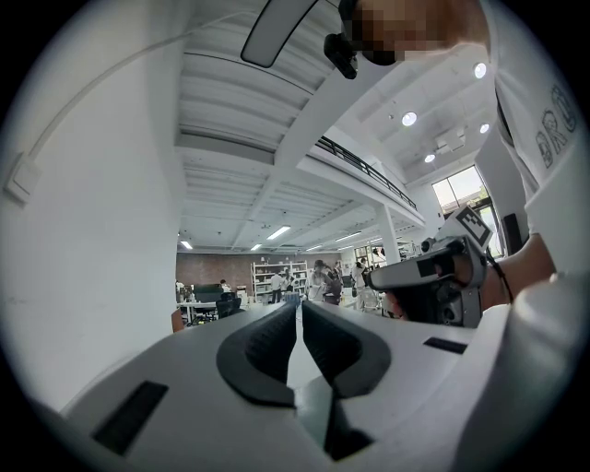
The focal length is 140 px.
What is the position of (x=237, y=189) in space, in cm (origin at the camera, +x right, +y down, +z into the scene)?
(-97.2, -77.0, 220.2)

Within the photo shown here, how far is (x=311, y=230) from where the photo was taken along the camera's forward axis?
4272 mm

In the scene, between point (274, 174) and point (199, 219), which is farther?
point (199, 219)

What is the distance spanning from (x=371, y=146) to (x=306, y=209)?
12.396 feet

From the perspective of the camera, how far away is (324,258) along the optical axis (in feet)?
17.501

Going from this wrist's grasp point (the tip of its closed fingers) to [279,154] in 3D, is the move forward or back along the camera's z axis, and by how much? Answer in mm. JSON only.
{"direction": "forward", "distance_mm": 1338}

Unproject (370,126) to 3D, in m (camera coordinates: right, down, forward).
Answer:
(2.660, -3.814, 3.816)

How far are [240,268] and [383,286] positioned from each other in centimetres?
565.6

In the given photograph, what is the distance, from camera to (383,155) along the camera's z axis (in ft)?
15.175

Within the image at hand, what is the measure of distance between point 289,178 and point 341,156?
1.769 metres

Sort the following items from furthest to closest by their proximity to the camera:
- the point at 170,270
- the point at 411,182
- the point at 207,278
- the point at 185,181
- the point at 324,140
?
1. the point at 411,182
2. the point at 207,278
3. the point at 324,140
4. the point at 185,181
5. the point at 170,270

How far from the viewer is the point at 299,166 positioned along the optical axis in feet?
5.110

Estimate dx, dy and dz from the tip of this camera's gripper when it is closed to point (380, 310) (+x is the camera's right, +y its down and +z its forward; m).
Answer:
(1.683, 1.444, 2.187)

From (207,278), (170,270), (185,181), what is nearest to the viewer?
(170,270)

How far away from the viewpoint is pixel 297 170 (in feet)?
5.163

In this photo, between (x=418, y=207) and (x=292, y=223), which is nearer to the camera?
(x=292, y=223)

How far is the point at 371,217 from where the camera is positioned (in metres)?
4.083

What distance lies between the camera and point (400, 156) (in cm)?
503.8

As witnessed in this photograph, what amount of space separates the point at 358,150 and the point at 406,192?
408.2 centimetres

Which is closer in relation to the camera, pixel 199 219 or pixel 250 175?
pixel 250 175

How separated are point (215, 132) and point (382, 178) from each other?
4.522 metres

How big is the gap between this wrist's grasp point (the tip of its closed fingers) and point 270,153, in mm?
1774

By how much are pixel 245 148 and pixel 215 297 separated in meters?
3.427

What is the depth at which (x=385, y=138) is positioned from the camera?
425.7 centimetres

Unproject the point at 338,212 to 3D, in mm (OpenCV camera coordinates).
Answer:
(1095, -552, 3336)

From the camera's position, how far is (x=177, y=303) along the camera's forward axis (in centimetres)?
260.1

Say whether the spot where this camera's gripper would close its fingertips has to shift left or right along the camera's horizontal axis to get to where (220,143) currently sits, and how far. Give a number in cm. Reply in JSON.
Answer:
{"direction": "left", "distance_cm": 78.9}
